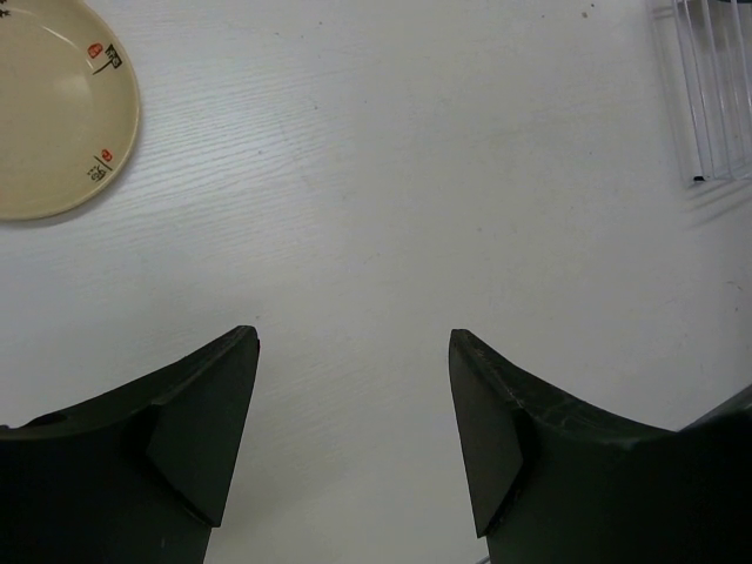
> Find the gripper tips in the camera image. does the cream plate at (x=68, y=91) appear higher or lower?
Higher.
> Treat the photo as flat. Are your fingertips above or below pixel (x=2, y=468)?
Above.
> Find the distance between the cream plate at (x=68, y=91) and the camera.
0.297 meters.
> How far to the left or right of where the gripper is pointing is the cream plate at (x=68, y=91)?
Left 0.190 meters.
